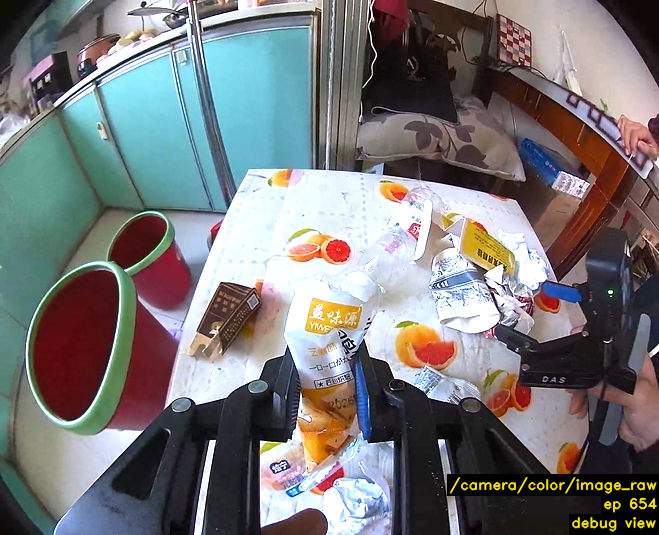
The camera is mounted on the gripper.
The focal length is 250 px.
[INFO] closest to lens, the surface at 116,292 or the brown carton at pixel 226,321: the brown carton at pixel 226,321
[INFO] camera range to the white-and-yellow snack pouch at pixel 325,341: 9 cm
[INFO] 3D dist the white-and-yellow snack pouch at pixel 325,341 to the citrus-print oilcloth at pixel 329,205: 30 cm
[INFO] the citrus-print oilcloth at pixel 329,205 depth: 36 cm
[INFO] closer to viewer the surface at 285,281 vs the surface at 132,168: the surface at 285,281
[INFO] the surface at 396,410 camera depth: 7 cm
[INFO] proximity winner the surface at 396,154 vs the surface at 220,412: the surface at 220,412
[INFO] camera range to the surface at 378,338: 25 cm
